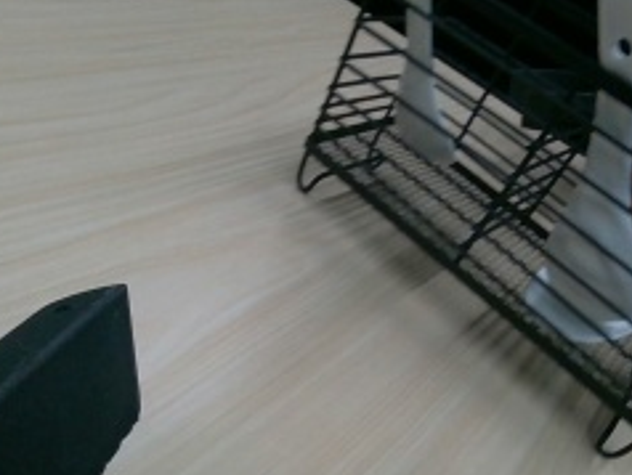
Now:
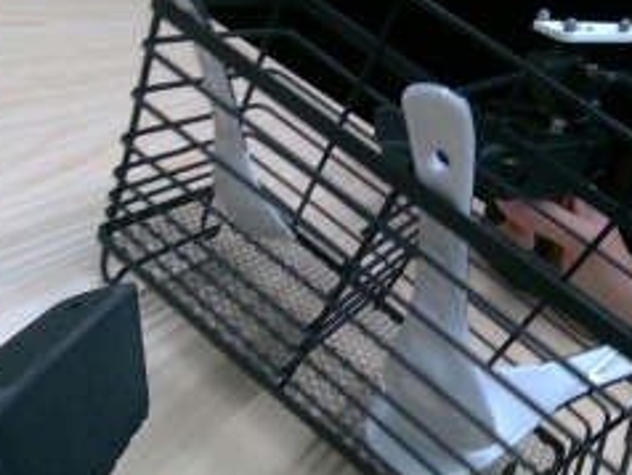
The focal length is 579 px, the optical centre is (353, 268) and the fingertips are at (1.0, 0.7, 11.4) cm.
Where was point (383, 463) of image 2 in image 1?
[547, 322]
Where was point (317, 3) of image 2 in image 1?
out of view
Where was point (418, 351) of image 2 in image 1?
[585, 218]
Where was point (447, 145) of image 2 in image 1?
out of view
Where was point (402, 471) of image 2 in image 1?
[563, 329]
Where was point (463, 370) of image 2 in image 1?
[626, 233]
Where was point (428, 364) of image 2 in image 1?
[595, 229]
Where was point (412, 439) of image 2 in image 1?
[577, 298]
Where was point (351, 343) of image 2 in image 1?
[509, 241]
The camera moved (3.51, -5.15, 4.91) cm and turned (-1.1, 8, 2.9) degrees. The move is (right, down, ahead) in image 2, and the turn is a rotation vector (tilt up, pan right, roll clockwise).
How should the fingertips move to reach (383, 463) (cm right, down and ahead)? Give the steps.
Match in image 1: (547, 322)
Lens distortion: small
With the camera's turn undone = (547, 322) rotated by (1.1, -8, -2.9) degrees = (462, 302)
Disparity in y = 302 - 463 = -161 px
Pixels from centre = 302 - 268 = 34 px
Depth = (focal length * move down - pixels from centre * move ahead) / disparity = (579 * (-5.15) - 34 * 4.91) / (-161) = (-2981.85 - 166.94) / (-161) = -3148.79 / (-161) = 19.6 cm
Right of the camera = (x - centre x) * depth / focal length = (383 - 353) * 19.6 / 579 = 1.0 cm
Down from the camera = (y - centre y) * depth / focal length = (463 - 268) * 19.6 / 579 = 6.6 cm
Offset = (right, down, depth) - fingertips = (1.0, 6.6, 19.6) - (1.0, 0.7, 11.4) = (0.0, 5.9, 8.2) cm
Between the fingers? no
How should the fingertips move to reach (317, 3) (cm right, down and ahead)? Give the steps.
Match in image 1: out of view, so can't triangulate
Depth by eye: about 23.5 cm
Right of the camera = (x - centre x) * depth / focal length = (317 - 353) * 23.5 / 579 = -1.5 cm
Down from the camera = (y - centre y) * depth / focal length = (3 - 268) * 23.5 / 579 = -10.8 cm
Offset = (right, down, depth) - fingertips = (-1.5, -10.8, 23.5) - (1.0, 0.7, 11.4) = (-2.5, -11.5, 12.1) cm
Between the fingers? no
